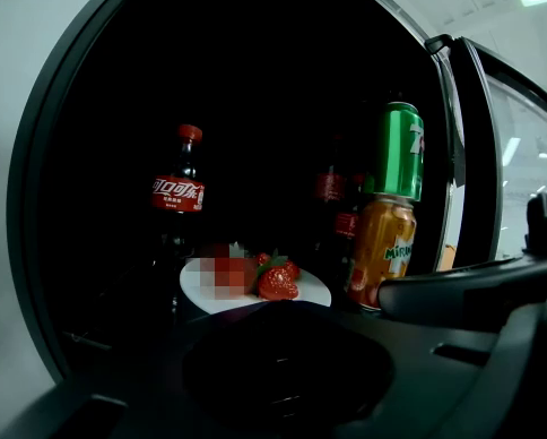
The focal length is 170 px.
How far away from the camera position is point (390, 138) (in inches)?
5.61

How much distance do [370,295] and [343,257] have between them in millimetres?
65

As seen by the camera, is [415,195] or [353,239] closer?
[415,195]

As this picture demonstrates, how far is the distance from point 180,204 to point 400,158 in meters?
0.220

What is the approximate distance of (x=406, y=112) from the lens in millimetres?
131

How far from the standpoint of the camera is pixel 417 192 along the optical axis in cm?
13.5

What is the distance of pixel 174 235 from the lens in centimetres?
15.9

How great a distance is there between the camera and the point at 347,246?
8.05 inches

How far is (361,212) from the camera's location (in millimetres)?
176

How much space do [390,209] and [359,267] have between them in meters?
0.065

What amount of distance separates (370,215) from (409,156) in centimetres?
7.2

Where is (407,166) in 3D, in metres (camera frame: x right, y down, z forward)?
(0.130, -0.050, 0.135)

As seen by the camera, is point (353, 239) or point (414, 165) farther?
point (353, 239)

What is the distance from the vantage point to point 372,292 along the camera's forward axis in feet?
0.486

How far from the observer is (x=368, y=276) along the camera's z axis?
152mm

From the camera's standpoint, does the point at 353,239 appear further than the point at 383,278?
Yes

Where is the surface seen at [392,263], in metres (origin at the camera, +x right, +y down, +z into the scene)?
(0.111, 0.042, 0.139)

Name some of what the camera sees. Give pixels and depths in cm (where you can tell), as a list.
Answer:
- cola bottle (179, 205): 15.3 cm
- dark fridge (25, 194)
- orange can (381, 251): 14.5 cm
- green can (401, 149): 13.7 cm
